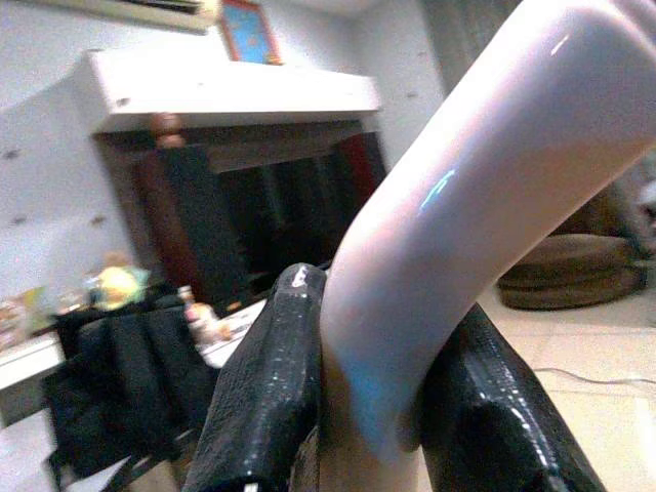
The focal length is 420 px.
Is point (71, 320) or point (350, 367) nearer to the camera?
point (350, 367)

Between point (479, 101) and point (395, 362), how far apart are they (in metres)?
0.041

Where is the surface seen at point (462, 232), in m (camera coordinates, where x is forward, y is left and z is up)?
(0.058, -0.019, 0.001)

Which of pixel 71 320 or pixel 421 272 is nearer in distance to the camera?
pixel 421 272

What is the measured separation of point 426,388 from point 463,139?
0.039 metres

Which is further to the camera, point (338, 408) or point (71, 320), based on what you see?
point (71, 320)

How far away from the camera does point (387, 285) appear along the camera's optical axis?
0.060 m

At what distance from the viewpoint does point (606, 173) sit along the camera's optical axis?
61mm

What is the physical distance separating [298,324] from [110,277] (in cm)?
83.5

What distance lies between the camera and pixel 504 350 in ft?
0.207

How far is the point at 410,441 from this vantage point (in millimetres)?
70

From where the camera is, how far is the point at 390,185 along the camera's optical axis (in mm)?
66

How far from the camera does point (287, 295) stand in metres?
0.071

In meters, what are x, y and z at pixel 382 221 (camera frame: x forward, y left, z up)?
(0.062, -0.008, 0.003)

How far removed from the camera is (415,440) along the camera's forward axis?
70 millimetres

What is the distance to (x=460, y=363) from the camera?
0.061 metres

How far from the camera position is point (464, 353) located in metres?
0.062

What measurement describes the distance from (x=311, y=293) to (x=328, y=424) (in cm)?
2.2

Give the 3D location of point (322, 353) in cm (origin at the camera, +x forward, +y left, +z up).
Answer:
(6.6, 0.1, -1.8)

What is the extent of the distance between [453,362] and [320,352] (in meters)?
0.020

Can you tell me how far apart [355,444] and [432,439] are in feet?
0.041
